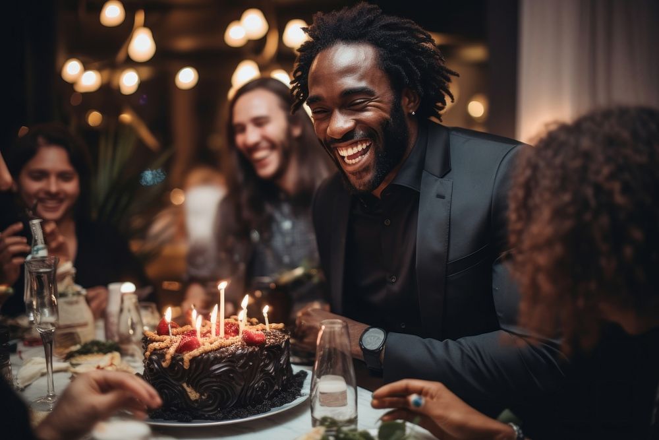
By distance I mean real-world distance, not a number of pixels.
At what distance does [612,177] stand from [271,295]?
180 cm

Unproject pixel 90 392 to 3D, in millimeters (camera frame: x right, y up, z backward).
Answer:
(-565, -408, -1390)

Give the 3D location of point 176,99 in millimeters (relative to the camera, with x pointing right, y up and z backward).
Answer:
(-2502, 1958, -9594)

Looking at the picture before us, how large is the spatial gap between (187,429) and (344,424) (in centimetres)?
49

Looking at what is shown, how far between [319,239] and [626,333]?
4.50ft

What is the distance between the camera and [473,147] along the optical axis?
2.26 meters

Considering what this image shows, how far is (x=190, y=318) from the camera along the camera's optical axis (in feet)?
7.47

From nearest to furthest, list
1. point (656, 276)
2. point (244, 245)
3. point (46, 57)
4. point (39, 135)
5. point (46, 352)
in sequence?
point (656, 276)
point (46, 352)
point (39, 135)
point (244, 245)
point (46, 57)

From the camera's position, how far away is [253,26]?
470 centimetres

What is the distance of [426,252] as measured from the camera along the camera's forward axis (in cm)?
215

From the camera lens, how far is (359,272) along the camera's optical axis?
8.40 ft

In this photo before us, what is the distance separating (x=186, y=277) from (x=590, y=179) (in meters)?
3.51

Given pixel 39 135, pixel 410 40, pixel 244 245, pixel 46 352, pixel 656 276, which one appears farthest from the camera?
pixel 244 245

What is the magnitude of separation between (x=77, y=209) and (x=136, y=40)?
6.05 ft

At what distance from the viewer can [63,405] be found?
4.46ft

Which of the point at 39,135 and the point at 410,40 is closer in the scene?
the point at 410,40

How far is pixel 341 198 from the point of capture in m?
2.63

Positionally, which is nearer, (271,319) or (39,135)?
(271,319)

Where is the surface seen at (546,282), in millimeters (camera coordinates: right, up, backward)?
(455, -130, -1231)

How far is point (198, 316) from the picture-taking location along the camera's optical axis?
188 cm

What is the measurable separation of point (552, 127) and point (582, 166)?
179mm

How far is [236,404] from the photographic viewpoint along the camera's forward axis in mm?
1791
